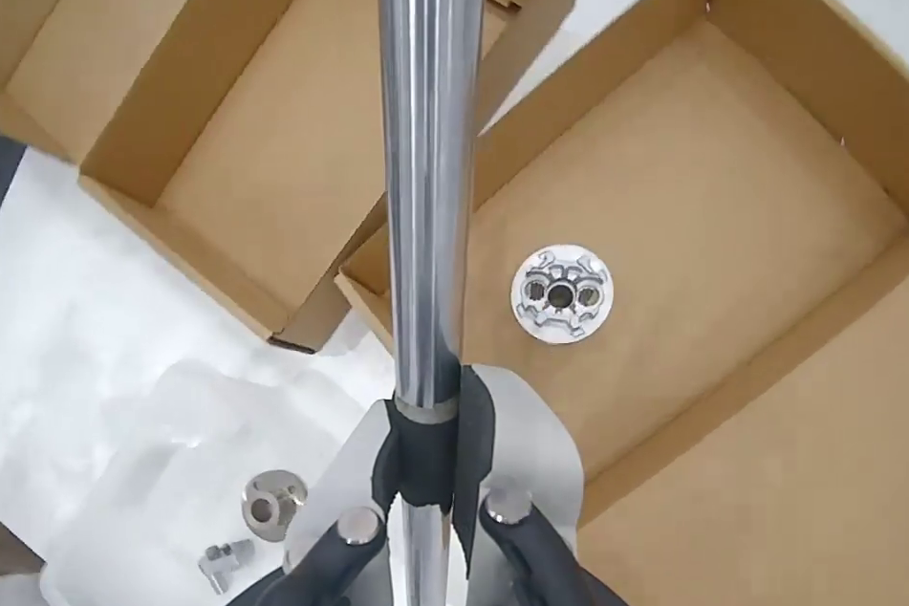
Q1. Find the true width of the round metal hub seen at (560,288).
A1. about 0.061 m

